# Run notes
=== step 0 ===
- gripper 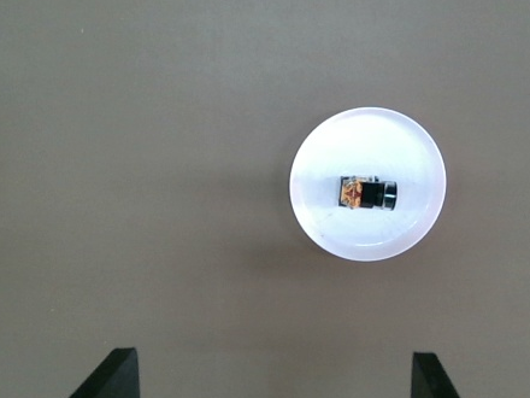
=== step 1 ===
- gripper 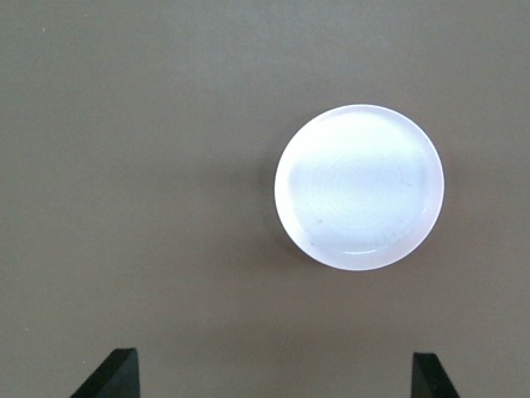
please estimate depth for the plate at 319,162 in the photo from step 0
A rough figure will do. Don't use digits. fifty-six centimetres
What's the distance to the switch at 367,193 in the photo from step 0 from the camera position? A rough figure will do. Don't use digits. fifty-three centimetres
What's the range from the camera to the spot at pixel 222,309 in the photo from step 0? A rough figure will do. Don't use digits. sixty-one centimetres
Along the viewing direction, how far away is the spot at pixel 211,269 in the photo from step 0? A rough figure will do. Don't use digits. sixty centimetres
